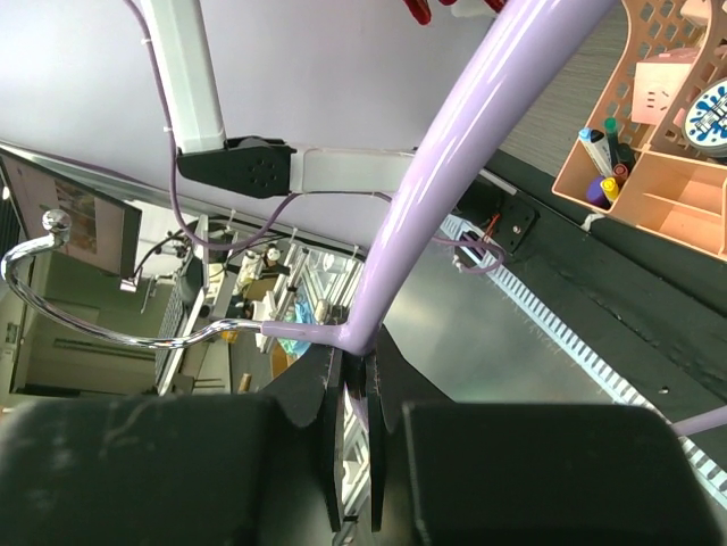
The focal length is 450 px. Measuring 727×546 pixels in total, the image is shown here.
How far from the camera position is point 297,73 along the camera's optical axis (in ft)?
2.669

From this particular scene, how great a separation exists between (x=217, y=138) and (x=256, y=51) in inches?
14.30

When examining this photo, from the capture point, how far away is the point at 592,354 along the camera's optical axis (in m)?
0.492

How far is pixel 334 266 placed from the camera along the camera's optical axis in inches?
47.14

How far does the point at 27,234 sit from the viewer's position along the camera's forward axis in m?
0.849

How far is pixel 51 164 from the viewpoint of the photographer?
0.759 metres

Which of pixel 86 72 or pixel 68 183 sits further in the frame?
pixel 86 72

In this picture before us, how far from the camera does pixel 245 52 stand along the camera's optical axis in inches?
30.57

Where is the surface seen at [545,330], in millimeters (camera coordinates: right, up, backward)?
(227, -73, -557)

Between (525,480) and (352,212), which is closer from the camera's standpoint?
(525,480)

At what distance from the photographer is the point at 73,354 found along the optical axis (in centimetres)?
509.7

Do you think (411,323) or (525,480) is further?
(411,323)

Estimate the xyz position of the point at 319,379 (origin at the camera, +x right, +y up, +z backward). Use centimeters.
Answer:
(-0.9, -2.2, -9.0)

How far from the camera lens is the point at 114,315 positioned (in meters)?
5.534

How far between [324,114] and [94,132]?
1.337 feet

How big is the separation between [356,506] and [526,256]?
1.850ft

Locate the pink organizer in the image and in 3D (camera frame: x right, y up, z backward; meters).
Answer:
[670, 193], at (0.298, 0.077, -0.430)

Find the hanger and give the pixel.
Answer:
(451,171)

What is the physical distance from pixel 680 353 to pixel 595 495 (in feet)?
1.571
